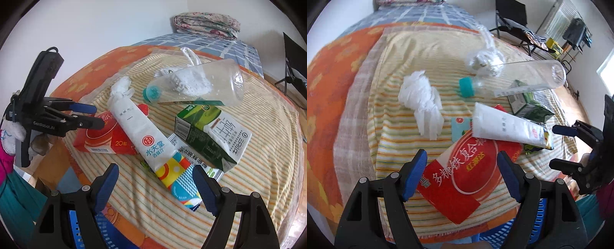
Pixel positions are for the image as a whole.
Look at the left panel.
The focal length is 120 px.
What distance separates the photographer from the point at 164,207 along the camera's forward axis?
136 millimetres

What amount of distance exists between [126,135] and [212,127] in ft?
0.41

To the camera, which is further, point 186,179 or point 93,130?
point 93,130

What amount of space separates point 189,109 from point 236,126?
7.6 cm

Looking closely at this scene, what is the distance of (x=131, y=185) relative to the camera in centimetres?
16.0

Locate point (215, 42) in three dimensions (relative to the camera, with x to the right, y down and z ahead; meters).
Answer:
(0.510, -0.773, 0.676)

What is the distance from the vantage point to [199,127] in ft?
0.48

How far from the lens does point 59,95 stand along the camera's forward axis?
43.9 cm

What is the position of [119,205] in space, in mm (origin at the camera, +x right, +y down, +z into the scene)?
(-51, 107, 145)

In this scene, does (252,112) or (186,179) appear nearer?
(186,179)

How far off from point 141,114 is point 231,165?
14.2cm

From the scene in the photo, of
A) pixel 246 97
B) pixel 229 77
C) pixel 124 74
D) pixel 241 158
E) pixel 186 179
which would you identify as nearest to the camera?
pixel 229 77

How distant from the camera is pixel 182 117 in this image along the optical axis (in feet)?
0.52

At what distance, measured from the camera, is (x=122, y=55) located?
53.6 cm

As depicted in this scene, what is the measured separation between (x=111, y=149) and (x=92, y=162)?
5.5 centimetres

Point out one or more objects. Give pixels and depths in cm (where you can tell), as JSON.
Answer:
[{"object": "green milk carton", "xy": [209, 132], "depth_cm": 13.7}, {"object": "white paper-cup sleeve", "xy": [142, 132], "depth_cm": 15.3}, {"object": "folded quilt", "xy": [207, 23]}, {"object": "clear plastic bottle", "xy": [201, 84]}]

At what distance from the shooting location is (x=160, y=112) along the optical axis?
0.22 metres

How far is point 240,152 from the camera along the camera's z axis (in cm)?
11.8
